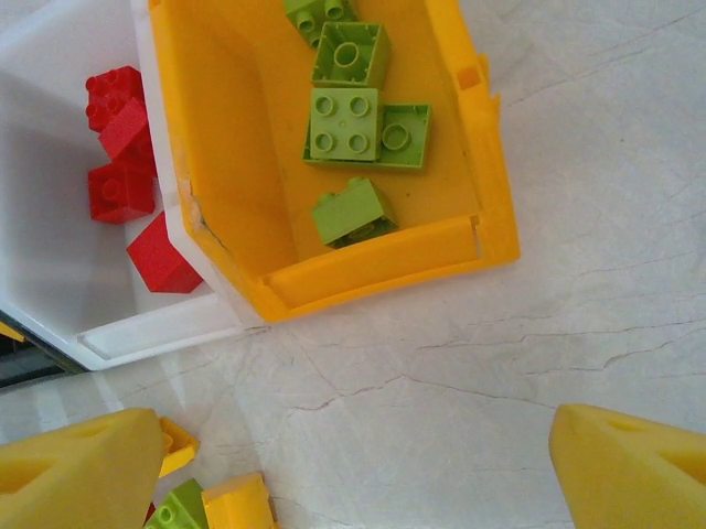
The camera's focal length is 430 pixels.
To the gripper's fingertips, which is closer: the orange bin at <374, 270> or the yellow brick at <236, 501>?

the orange bin

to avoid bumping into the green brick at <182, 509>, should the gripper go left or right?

right

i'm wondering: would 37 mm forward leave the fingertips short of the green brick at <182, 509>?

yes

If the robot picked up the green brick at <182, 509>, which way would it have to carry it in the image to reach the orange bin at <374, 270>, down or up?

up

